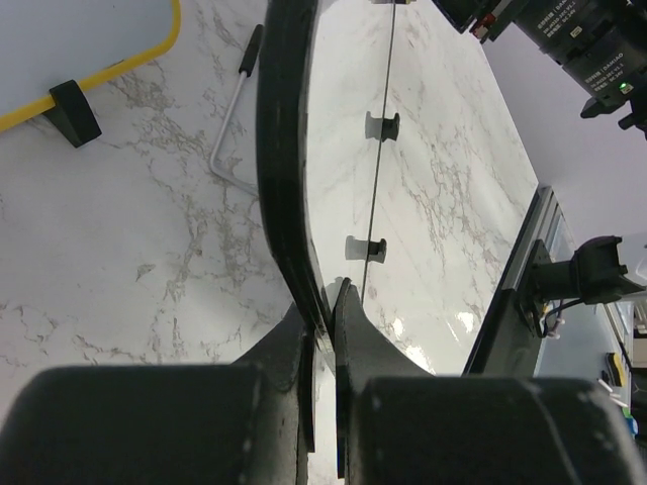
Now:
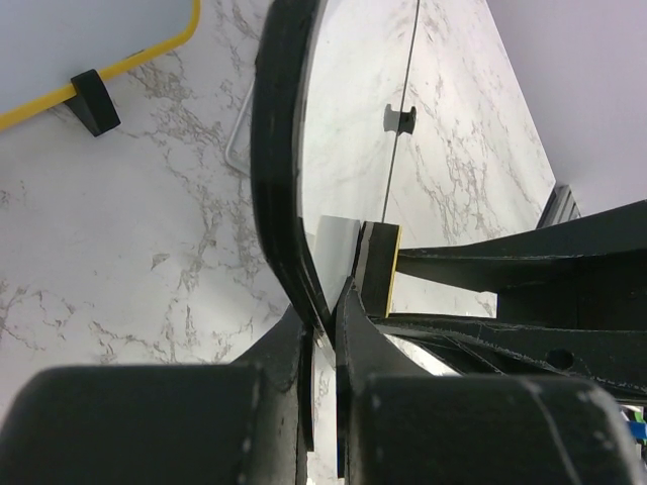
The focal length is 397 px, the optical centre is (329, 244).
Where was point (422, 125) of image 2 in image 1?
[405, 131]
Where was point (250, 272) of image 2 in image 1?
[237, 280]
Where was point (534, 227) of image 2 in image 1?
[518, 229]
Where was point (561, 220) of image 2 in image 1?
[545, 221]
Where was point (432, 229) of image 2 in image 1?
[418, 233]
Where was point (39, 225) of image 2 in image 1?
[19, 239]
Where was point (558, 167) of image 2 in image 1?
[541, 169]
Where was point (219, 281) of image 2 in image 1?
[206, 290]
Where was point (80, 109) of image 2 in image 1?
[59, 120]
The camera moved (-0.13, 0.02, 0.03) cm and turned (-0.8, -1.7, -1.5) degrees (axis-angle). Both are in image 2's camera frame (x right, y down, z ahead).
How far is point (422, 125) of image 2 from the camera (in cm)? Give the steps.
Same point in image 1: (405, 131)
Lens distortion: small
Without the rotation = (405, 131) rotated by (0.8, 1.7, 1.5) degrees = (421, 126)
Parallax in x = 421 − 422 = -1 px, too small to triangulate
Depth by eye ≈ 48.0 cm
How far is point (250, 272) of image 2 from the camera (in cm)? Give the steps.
Same point in image 1: (237, 280)
Lens distortion: small
Without the rotation = (237, 280) rotated by (0.8, 1.7, 1.5) degrees = (249, 272)
Parallax in x = 249 − 250 = -1 px, too small to triangulate
Depth by eye ≈ 28.4 cm
